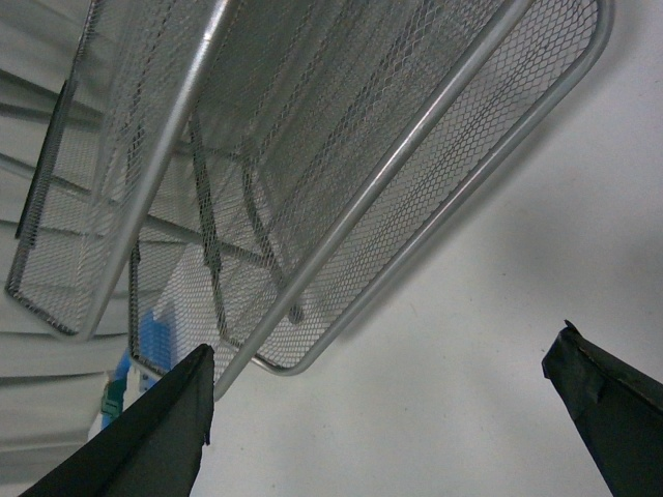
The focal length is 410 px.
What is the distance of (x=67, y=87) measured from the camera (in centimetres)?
36.5

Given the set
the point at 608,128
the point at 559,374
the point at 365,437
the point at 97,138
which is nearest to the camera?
the point at 559,374

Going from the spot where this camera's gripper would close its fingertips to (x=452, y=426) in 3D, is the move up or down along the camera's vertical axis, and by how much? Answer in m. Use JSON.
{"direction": "down", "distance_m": 0.068}

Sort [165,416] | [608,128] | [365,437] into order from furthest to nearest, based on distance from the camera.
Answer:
[365,437]
[608,128]
[165,416]

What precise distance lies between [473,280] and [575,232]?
0.055 m

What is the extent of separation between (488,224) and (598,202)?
0.053 meters

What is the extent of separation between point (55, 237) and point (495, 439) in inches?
10.97

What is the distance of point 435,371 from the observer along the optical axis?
22.9cm

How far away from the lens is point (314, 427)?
0.302 m

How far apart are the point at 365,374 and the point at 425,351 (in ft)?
0.174

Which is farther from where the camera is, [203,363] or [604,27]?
[604,27]

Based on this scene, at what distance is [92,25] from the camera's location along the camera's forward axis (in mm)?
410

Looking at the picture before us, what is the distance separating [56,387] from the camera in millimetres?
698

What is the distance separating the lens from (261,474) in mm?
345

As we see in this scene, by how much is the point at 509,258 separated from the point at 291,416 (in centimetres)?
21.3

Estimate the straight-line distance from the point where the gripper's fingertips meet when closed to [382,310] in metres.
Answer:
0.172

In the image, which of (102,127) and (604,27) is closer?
(604,27)

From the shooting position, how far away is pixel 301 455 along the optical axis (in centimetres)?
30.8

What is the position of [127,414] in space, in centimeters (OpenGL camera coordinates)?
(-3.7, -3.0, -7.5)

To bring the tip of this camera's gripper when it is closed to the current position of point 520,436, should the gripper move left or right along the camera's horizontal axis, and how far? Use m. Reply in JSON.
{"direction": "right", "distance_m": 0.077}

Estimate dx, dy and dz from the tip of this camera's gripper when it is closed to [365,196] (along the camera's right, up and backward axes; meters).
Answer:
(0.006, 0.046, -0.067)

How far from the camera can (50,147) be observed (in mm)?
302

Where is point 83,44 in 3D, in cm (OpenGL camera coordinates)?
(-24.5, 20.7, -40.3)

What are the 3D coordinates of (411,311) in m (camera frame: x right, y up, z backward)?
(0.048, -0.035, -0.251)

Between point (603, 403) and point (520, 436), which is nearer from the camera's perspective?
point (603, 403)

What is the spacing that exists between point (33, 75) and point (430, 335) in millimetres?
428

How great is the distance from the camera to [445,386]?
22.2 centimetres
